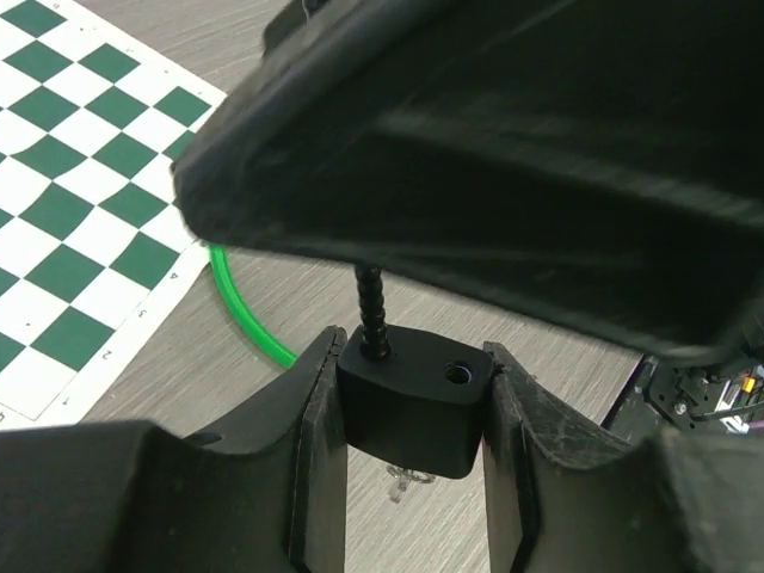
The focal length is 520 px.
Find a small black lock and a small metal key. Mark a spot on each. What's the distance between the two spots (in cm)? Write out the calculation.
Small black lock: pixel (413, 394), depth ≈ 10.7 cm
Small metal key: pixel (396, 492), depth ≈ 37.8 cm
Offset in the image plane ≈ 13.0 cm
Depth offset = 37.8 - 10.7 = 27.1 cm
Distance = √(offset in the image plane² + depth offset²) = √(13.0² + 27.1²) = 30.1 cm
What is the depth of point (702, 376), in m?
0.533
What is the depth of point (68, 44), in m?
0.457
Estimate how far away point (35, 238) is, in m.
0.377
